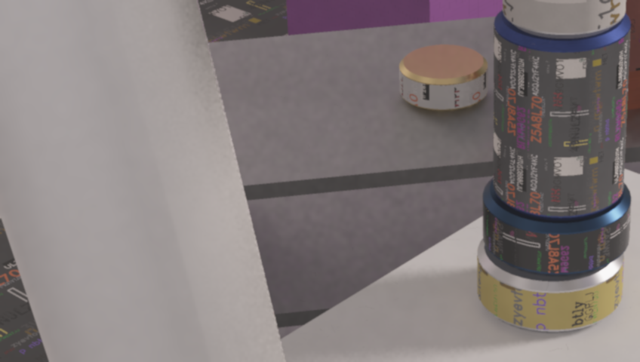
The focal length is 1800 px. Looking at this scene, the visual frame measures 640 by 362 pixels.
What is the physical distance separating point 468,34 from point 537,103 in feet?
2.95

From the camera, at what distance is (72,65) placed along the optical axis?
0.51m

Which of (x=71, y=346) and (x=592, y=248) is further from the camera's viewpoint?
(x=592, y=248)

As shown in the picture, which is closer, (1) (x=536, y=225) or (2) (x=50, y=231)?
(2) (x=50, y=231)

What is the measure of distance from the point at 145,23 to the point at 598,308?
22.41 inches

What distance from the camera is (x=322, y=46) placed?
1850mm

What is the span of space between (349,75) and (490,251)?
76.8cm

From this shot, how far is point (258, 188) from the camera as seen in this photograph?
1601 millimetres

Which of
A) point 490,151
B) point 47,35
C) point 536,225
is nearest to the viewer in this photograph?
point 47,35

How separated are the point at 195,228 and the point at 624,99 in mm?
488

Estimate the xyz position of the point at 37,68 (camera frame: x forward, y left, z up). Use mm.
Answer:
(506, 80, 32)

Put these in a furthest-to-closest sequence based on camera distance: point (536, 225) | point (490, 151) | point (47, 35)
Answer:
point (490, 151) → point (536, 225) → point (47, 35)

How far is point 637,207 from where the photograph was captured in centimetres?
115.1

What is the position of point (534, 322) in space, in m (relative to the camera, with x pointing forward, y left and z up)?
(1.024, -0.122, -0.081)

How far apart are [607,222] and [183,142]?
1.689ft

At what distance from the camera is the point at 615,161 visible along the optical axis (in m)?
1.00

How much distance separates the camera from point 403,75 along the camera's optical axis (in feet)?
5.62

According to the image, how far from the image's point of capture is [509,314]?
103.0cm

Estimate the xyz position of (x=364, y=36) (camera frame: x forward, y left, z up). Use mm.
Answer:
(1867, -47, 150)

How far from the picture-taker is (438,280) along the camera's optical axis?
1086mm

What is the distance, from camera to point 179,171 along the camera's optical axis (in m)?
0.54

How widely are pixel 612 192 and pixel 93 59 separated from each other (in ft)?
1.80
